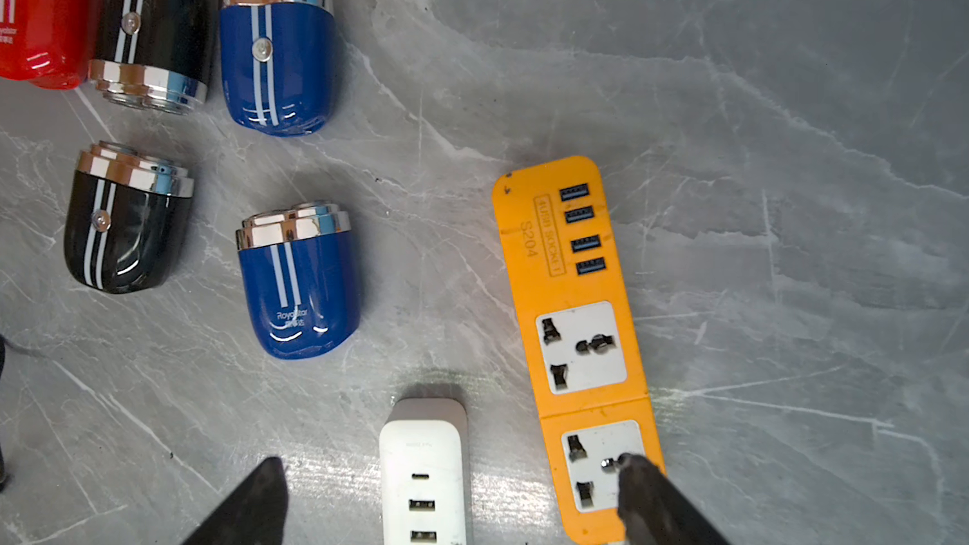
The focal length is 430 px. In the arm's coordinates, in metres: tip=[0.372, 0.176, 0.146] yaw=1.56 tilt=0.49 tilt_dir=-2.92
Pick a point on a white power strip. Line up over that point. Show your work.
White power strip: pixel (423, 442)
Going straight down, the gripper lands at: (488, 341)
Error right in the picture ~ -0.030 m
Error up in the picture ~ -0.040 m
Picture right, in the arm's axes = (cos(yaw), sin(yaw)) = (cos(1.56), sin(1.56)) = (0.011, 1.000)
Picture up, in the arm's axes = (-sin(yaw), cos(yaw)) = (-1.000, 0.011)
Move = error right * picture right + error up * picture up = -0.030 * (0.011, 1.000) + (-0.040) * (-1.000, 0.011) = (0.040, -0.030) m
Goal = tip + move = (0.372, 0.176) + (0.040, -0.030) = (0.412, 0.146) m
Distance to move = sqrt(0.040**2 + (-0.030)**2) = 0.050 m
Lined up before moving (within 0.02 m)? 0.050 >= 0.02, so no
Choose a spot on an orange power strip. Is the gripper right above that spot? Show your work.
Orange power strip: pixel (552, 211)
Going straight down, the gripper lands at: (488, 341)
Error right in the picture ~ 0.029 m
Error up in the picture ~ 0.061 m
Picture right, in the arm's axes = (cos(yaw), sin(yaw)) = (cos(1.56), sin(1.56)) = (0.011, 1.000)
Picture up, in the arm's axes = (-sin(yaw), cos(yaw)) = (-1.000, 0.011)
Move = error right * picture right + error up * picture up = 0.029 * (0.011, 1.000) + 0.061 * (-1.000, 0.011) = (-0.061, 0.030) m
Goal = tip + move = (0.372, 0.176) + (-0.061, 0.030) = (0.311, 0.206) m
Distance to move = sqrt((-0.061)**2 + 0.030**2) = 0.068 m
Lined up (within 0.02 m)? 0.068 >= 0.02, so no
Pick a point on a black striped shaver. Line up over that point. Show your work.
Black striped shaver: pixel (131, 200)
Going straight down, the gripper lands at: (488, 341)
Error right in the picture ~ -0.176 m
Error up in the picture ~ 0.066 m
Picture right, in the arm's axes = (cos(yaw), sin(yaw)) = (cos(1.56), sin(1.56)) = (0.011, 1.000)
Picture up, in the arm's axes = (-sin(yaw), cos(yaw)) = (-1.000, 0.011)
Move = error right * picture right + error up * picture up = -0.176 * (0.011, 1.000) + 0.066 * (-1.000, 0.011) = (-0.068, -0.175) m
Goal = tip + move = (0.372, 0.176) + (-0.068, -0.175) = (0.304, 0.001) m
Distance to move = sqrt((-0.068)**2 + (-0.175)**2) = 0.188 m
Lined up before moving (within 0.02 m)? 0.188 >= 0.02, so no
